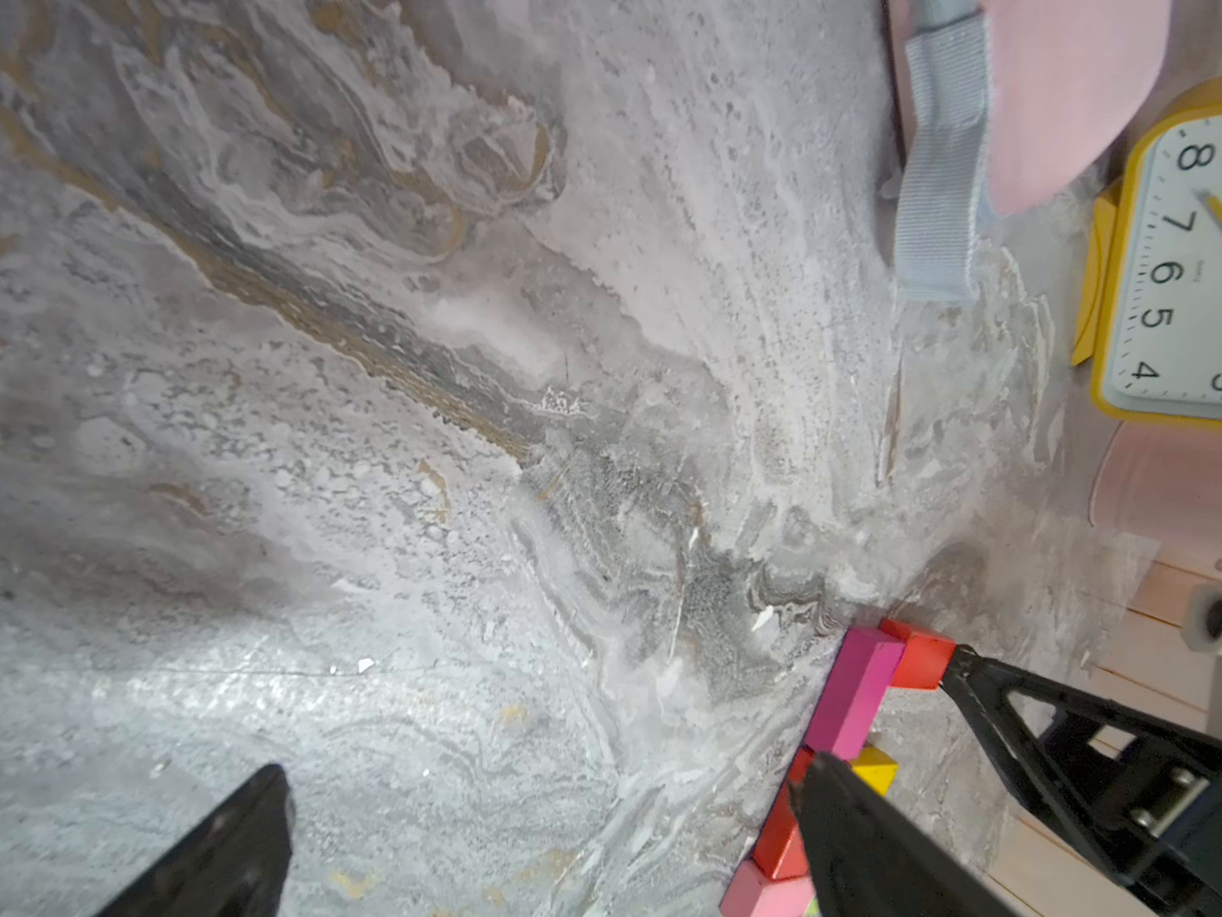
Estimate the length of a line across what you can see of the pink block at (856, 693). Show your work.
Actual size ≈ 2.9 cm
Edges: (826, 681), (880, 704)
Apparent size = sqrt((880 - 826)^2 + (704 - 681)^2) = 59 px
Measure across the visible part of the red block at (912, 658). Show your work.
Actual size ≈ 3.2 cm
Edges: (905, 688), (920, 628)
Apparent size = sqrt((920 - 905)^2 + (688 - 628)^2) = 62 px
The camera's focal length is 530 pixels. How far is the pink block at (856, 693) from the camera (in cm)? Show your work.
Distance = focal length * actual size / apparent size = 530 * 2.9 / 59 = 26.1 cm
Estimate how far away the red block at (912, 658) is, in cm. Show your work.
Distance = focal length * actual size / apparent size = 530 * 3.2 / 62 = 27.4 cm
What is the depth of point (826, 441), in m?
0.203
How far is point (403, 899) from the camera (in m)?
0.160
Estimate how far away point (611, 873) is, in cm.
21.2
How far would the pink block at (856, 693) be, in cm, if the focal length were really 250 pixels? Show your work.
Distance = focal length * actual size / apparent size = 250 * 2.9 / 59 = 12.3 cm
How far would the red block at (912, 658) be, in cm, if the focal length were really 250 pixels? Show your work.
Distance = focal length * actual size / apparent size = 250 * 3.2 / 62 = 12.9 cm
